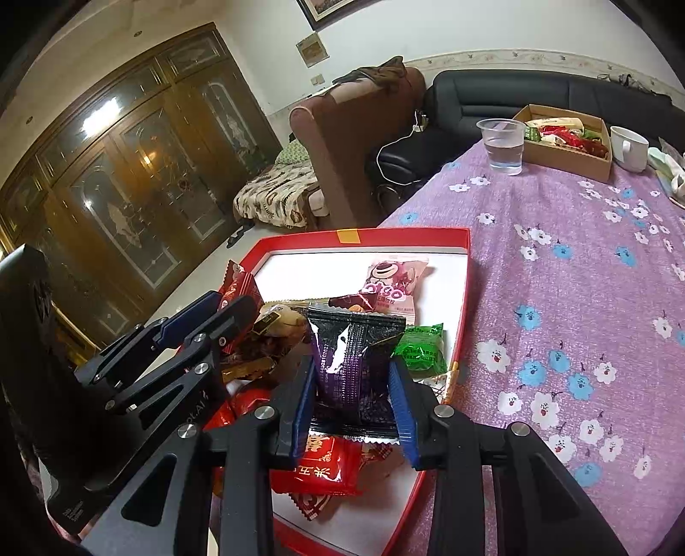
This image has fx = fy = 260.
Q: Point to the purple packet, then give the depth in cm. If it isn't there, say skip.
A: (x=355, y=364), 10.5 centimeters
